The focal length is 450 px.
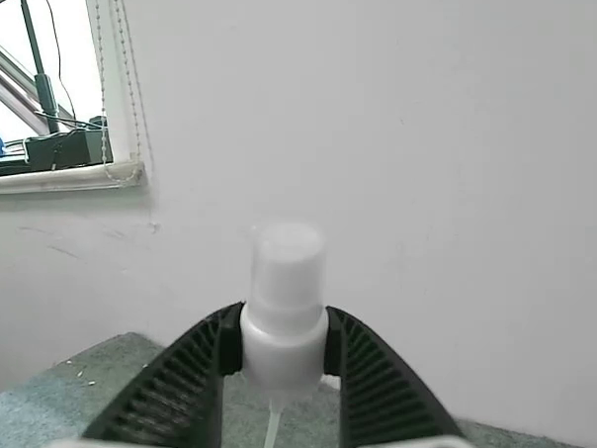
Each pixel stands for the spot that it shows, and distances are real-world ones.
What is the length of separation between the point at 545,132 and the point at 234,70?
0.289m

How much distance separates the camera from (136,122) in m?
0.543

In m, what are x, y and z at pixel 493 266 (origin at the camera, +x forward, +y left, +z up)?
(0.363, -0.157, -0.034)

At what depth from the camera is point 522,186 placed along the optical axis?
332mm

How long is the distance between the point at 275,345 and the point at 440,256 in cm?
30.4

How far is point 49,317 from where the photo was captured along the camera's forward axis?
0.781 meters

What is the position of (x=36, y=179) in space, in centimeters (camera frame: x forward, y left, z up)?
(65.1, 38.2, 6.5)

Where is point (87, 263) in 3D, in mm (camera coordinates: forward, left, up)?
(674, 318, -60)

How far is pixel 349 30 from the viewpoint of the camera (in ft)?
1.251

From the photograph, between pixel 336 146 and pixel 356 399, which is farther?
pixel 336 146

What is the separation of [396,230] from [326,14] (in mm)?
198

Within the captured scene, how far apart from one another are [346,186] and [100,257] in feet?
1.370

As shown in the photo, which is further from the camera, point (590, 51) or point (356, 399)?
point (590, 51)

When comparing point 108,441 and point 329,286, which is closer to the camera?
point 108,441

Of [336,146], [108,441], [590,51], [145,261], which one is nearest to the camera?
[108,441]

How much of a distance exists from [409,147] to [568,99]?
0.386 feet

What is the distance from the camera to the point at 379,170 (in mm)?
397

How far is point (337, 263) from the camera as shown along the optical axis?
0.442 metres

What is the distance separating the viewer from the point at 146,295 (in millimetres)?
610

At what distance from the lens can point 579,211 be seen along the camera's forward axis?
0.315 meters

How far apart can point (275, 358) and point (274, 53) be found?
37.0 cm

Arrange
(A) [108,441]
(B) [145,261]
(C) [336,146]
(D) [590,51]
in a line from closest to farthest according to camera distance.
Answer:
(A) [108,441] → (D) [590,51] → (C) [336,146] → (B) [145,261]

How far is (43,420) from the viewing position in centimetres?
49.0
